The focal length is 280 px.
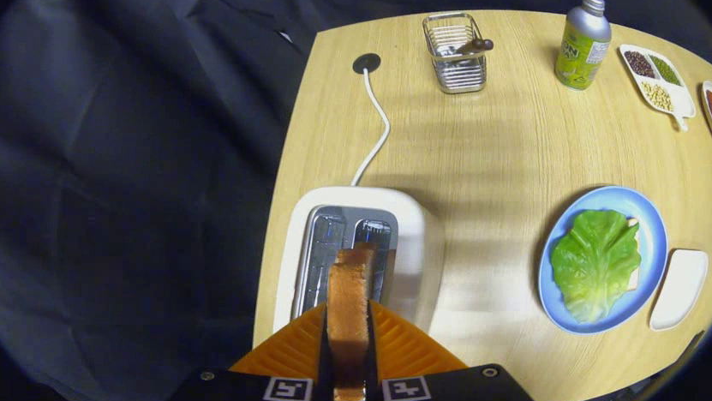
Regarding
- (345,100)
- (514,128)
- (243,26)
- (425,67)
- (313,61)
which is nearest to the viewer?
(514,128)

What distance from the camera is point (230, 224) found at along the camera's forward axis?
0.75 m

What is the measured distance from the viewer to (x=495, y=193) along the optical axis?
0.34m

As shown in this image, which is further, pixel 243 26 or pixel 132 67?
pixel 243 26

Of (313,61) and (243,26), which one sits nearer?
(313,61)

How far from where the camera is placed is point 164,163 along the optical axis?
22.37 inches

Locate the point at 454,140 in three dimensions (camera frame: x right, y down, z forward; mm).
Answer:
(141, -96, 375)

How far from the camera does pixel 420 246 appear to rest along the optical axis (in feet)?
0.66

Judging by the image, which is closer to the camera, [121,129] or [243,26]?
[121,129]

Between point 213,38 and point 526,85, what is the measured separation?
76.3cm

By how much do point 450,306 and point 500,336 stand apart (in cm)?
8.9

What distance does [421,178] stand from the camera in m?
0.39

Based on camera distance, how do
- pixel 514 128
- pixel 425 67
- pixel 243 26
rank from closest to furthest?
1. pixel 514 128
2. pixel 425 67
3. pixel 243 26

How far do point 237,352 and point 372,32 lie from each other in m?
1.02

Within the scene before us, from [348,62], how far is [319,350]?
54.4 cm

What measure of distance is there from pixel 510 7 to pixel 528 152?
1.425ft

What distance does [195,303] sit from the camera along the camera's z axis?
0.60 meters

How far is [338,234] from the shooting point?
0.24 meters

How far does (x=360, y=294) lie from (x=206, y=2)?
83.8 centimetres

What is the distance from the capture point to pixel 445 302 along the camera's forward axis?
13.14 inches

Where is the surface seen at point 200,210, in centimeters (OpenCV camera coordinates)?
(-40.8, 3.3, 66.2)

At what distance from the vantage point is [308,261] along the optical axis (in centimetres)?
24.7

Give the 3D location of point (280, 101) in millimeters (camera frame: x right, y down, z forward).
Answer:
(-256, -385, 877)
